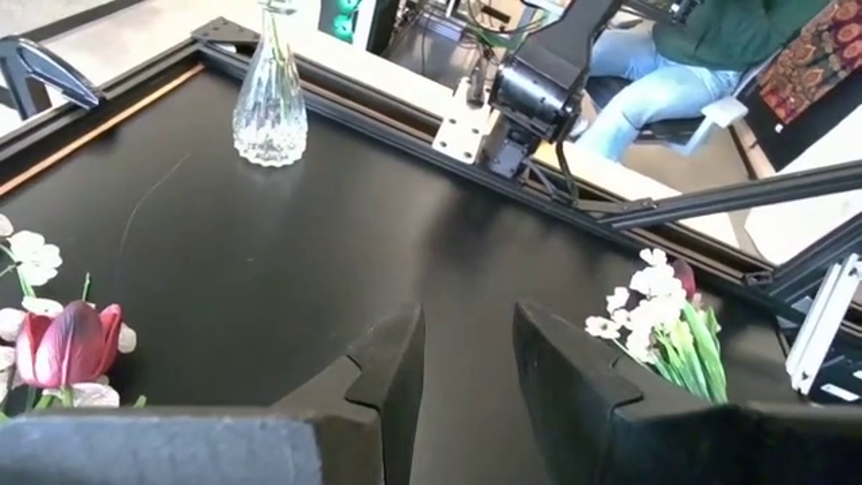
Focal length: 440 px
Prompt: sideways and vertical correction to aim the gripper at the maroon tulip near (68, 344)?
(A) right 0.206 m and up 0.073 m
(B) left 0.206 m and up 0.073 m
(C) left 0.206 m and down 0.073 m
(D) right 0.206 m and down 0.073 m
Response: C

